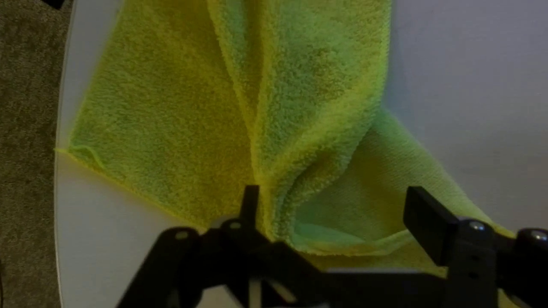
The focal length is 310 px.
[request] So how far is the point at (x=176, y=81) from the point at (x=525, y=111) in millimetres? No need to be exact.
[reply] 227
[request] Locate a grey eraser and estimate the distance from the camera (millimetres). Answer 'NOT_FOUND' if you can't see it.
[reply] NOT_FOUND
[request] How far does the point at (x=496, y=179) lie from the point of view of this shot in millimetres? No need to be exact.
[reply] 217
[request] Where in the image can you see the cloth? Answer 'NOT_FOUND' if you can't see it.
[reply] (x=180, y=128)
